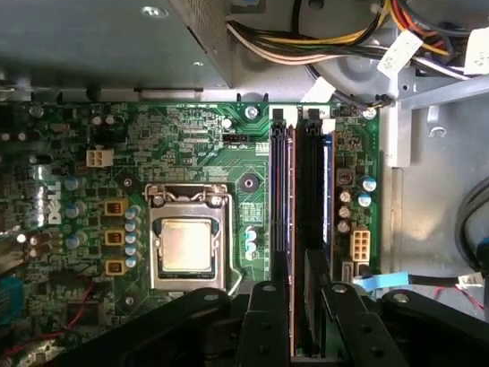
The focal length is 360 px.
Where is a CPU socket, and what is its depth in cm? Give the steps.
Location: (190, 214)
Edges: (150, 237), (228, 237)
Span in pixels = 228 − 150 = 78 px
Real span ≈ 4.8 cm
Depth = focal length × real span ÷ span in pixels = 360 × 4.8 ÷ 78 = 22.2 cm
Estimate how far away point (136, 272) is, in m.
0.22
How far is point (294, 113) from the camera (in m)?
0.20
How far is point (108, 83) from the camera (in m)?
0.20
